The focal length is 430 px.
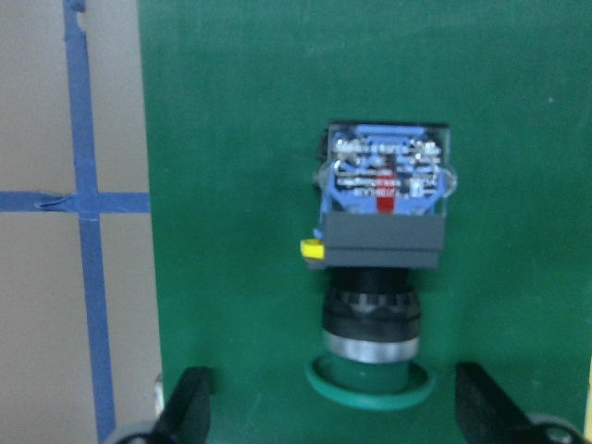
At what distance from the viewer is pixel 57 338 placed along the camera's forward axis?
21.7 cm

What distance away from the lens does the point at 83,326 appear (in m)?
0.216

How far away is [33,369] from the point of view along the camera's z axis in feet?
0.718

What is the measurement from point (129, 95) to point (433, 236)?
0.516 feet

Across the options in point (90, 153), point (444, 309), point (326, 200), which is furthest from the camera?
point (90, 153)

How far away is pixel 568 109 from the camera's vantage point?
138 mm

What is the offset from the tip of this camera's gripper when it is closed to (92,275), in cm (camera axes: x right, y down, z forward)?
(-11.4, -3.2, 5.3)

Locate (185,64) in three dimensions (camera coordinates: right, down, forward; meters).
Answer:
(-0.037, -0.049, 0.135)

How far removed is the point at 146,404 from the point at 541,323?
0.190m

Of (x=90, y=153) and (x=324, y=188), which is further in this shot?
(x=90, y=153)

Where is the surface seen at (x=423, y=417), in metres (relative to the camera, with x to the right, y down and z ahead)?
(0.044, 0.071, 0.152)

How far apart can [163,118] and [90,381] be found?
15.7 cm

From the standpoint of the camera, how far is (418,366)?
0.474 feet

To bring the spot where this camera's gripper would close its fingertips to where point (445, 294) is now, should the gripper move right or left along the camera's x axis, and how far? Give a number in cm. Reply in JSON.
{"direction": "right", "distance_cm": 3.8}

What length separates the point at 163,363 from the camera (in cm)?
14.6

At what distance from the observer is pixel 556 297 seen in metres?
0.146

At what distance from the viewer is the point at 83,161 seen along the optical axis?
205 mm

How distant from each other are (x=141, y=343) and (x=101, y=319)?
0.91 inches

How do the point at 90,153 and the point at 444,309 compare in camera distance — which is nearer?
the point at 444,309

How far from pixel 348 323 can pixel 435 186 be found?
1.83 inches

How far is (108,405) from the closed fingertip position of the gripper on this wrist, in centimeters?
13.2

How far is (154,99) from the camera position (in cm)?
13.5

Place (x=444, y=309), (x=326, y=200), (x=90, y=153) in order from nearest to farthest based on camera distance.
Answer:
(x=326, y=200)
(x=444, y=309)
(x=90, y=153)

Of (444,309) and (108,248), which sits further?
(108,248)

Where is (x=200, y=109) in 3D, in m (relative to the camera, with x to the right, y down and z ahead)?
(-0.032, -0.035, 0.136)

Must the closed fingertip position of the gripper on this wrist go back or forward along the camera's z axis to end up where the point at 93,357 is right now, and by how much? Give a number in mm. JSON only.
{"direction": "forward", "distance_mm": 59}

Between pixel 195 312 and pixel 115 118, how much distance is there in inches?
4.39
